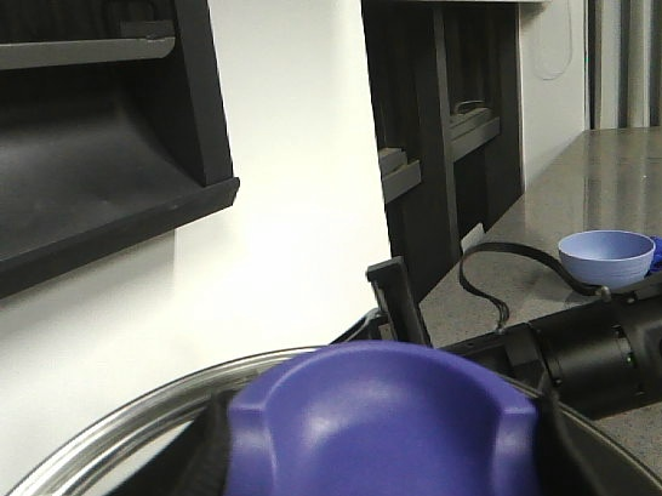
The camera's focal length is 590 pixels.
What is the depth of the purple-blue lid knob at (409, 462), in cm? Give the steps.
Actual span ≈ 4.6 cm
Edge pixels: (230, 462), (532, 462)
Span in the image = 532 − 230 = 302 px
Distance from the camera = focal length × actual span / span in the image = 590 × 4.6 / 302 = 9.0 cm
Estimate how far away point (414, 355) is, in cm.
10.9
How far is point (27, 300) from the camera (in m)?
0.41
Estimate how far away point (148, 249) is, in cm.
49.6
